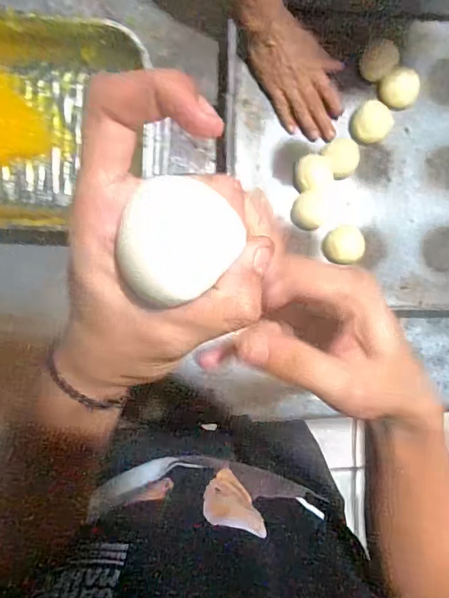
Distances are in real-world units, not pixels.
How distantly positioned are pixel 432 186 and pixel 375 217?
0.341 ft

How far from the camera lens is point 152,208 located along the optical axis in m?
0.179

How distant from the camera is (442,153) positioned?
73.5 centimetres

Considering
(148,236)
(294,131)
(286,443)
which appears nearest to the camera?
(148,236)

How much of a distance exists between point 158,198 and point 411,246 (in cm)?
65.2

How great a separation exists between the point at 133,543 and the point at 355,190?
0.582 m

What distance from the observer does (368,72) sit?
28.19 inches

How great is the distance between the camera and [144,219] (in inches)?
7.05

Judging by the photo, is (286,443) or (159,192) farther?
(286,443)

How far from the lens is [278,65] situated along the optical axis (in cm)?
69.2

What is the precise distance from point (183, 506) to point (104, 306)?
0.872 feet

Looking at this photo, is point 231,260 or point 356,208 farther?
point 356,208

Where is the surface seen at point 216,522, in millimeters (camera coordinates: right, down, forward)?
(-6, 167, 340)

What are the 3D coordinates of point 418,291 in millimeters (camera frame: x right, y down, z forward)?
(311, -13, 732)

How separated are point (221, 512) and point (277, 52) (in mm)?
621

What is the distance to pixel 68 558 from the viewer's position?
34.9cm

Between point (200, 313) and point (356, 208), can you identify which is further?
point (356, 208)

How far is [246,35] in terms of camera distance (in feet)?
2.215

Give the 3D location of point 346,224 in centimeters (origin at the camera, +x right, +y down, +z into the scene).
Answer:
(19.2, -11.7, 72.6)

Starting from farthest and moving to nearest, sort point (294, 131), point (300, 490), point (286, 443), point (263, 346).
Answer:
point (294, 131), point (286, 443), point (300, 490), point (263, 346)

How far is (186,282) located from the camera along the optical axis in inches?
7.15

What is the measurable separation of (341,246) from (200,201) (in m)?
0.573

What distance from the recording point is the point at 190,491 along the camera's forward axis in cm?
40.7
